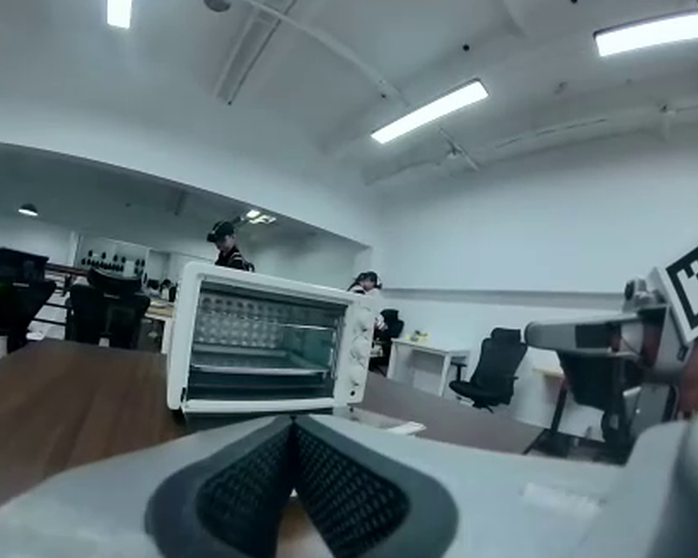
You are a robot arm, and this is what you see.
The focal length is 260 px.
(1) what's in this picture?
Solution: A wrist or gripper camera view of a white toaster oven on a dark wooden table in an office-like room, with dark gripper fingers in the foreground.
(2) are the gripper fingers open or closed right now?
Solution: They look closed, with the tips together.
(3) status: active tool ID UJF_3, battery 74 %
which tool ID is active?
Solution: UJF_3
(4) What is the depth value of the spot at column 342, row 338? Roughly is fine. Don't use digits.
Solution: two feet
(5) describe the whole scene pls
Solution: The view looks past two dark textured gripper fingers toward a white countertop appliance on a brown table. Behind it are two people wearing dark headgear, black office chairs and desks in a white-walled room with bright ceiling lights. Part of a grey and black mechanical device shows on the right.
